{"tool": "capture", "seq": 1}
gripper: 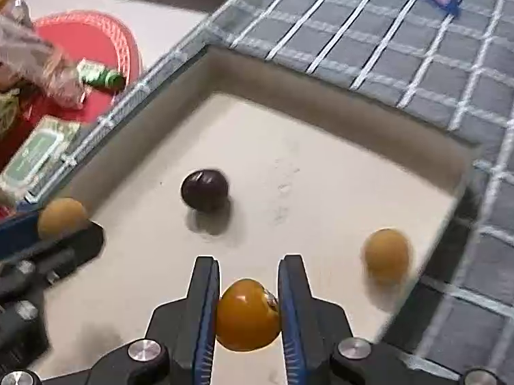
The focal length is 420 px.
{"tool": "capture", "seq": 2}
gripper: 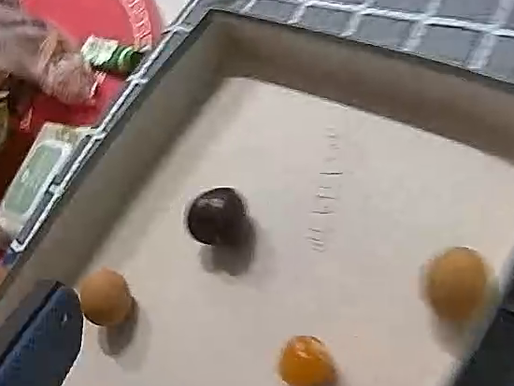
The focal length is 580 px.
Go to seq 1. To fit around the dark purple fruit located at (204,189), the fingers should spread 3 cm.
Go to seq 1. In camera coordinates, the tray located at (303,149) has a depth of 27 cm.
